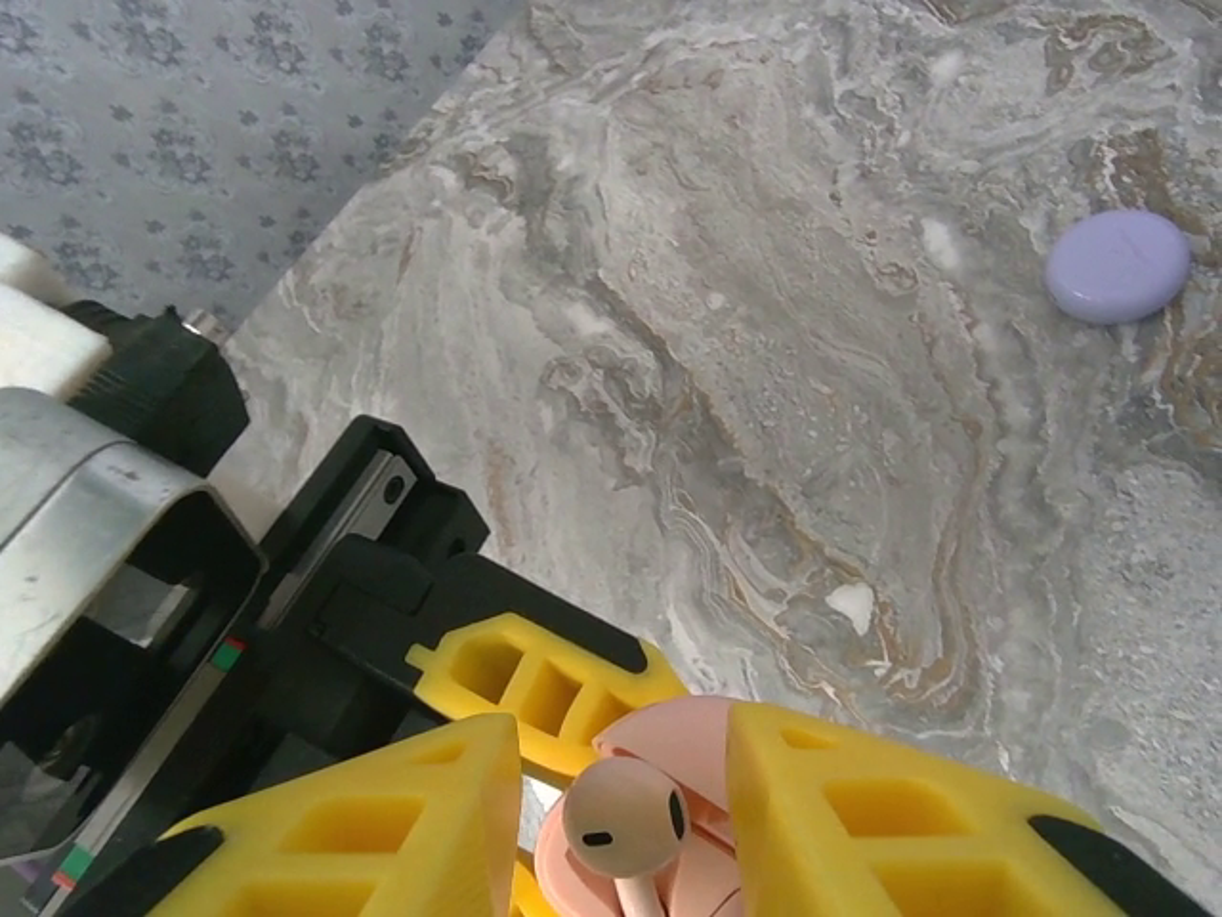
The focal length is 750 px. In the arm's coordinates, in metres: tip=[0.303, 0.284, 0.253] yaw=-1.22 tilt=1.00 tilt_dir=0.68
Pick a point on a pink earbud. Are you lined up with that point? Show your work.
Pink earbud: pixel (625, 810)
Where the gripper would land, going straight down: (666, 752)
Offset right in the image ≈ -0.005 m
Offset up in the image ≈ -0.007 m
Image right, in the arm's axes = (cos(yaw), sin(yaw)) = (cos(-1.22), sin(-1.22)) = (0.344, -0.939)
Image up, in the arm's axes = (-sin(yaw), cos(yaw)) = (0.939, 0.344)
Move = offset right × image right + offset up × image up = -0.005 × (0.344, -0.939) + (-0.007) × (0.939, 0.344) = (-0.008, 0.002) m
Target = tip + move = (0.303, 0.284) + (-0.008, 0.002) = (0.295, 0.286) m
Length of the move = √((-0.008)² + 0.002²) = 0.008 m
Lined up (within 0.02 m)? 0.008 < 0.02, so yes
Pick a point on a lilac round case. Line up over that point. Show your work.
Lilac round case: pixel (1117, 266)
Where the gripper would land, going straight down: (666, 752)
Offset right in the image ≈ 0.123 m
Offset up in the image ≈ 0.191 m
Image right, in the arm's axes = (cos(yaw), sin(yaw)) = (cos(-1.22), sin(-1.22)) = (0.344, -0.939)
Image up, in the arm's axes = (-sin(yaw), cos(yaw)) = (0.939, 0.344)
Move = offset right × image right + offset up × image up = 0.123 × (0.344, -0.939) + 0.191 × (0.939, 0.344) = (0.222, -0.050) m
Target = tip + move = (0.303, 0.284) + (0.222, -0.050) = (0.525, 0.234) m
Length of the move = √(0.222² + (-0.050)²) = 0.228 m
Lined up before the move (within 0.02 m)? 0.228 ≥ 0.02, so no
